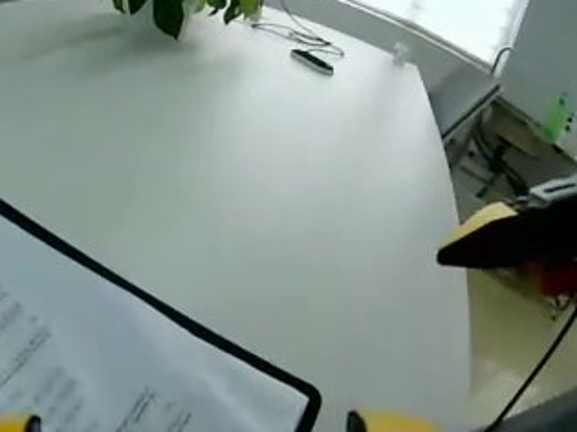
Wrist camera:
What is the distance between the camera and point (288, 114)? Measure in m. 0.521
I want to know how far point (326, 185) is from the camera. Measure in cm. 39.3
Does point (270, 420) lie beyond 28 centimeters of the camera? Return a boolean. false
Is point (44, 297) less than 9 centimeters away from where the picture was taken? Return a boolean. false
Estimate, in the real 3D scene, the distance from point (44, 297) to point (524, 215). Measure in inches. 9.9
